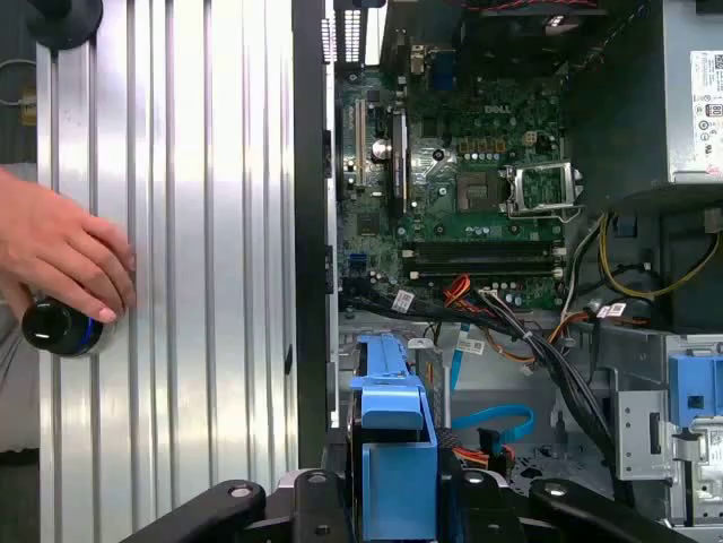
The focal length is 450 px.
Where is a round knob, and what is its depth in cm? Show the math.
Pixel: (57, 328)
Endpoints: (49, 352), (70, 308)
Span in the image = sqrt((70 - 49)^2 + (352 - 308)^2) = 49 px
True span: about 4.4 cm
Distance = focal length * true span / span in the image = 450 * 4.4 / 49 = 40.4 cm
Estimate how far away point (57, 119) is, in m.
0.46
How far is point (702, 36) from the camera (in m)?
0.32
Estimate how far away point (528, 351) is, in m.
0.45
